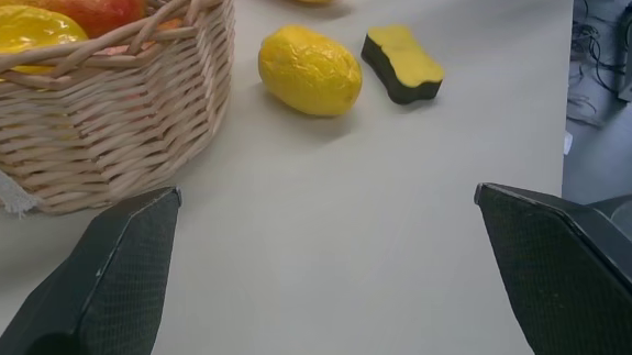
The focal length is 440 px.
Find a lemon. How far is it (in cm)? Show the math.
Location: (308, 70)
Edges: (262, 48), (357, 96)
Span in pixels = √((357 − 262)² + (96 − 48)²) = 106 px
Real span ≈ 6.9 cm
Distance from the camera = focal length × real span ÷ span in pixels = 440 × 6.9 ÷ 106 = 28.6 cm
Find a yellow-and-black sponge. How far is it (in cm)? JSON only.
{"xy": [408, 73], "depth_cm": 30.3}
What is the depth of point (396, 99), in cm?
31.0
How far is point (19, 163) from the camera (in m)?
0.200
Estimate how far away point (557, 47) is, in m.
0.374
